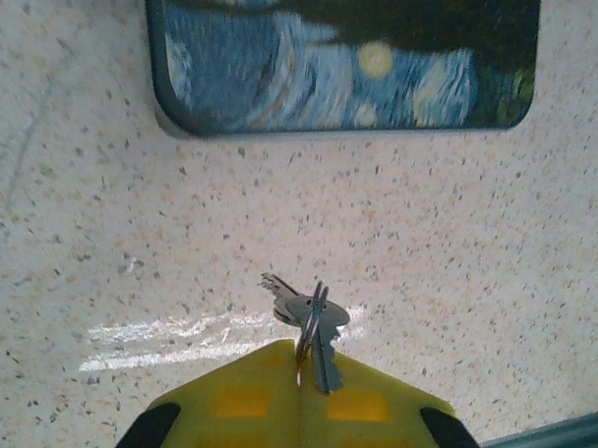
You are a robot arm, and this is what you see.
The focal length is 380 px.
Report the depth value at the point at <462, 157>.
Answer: 22.3 centimeters
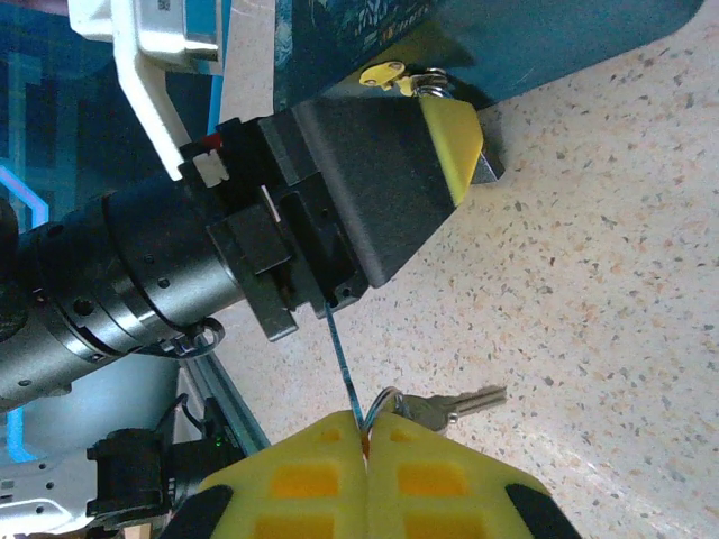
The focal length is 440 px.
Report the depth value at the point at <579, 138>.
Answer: 16.8 centimeters
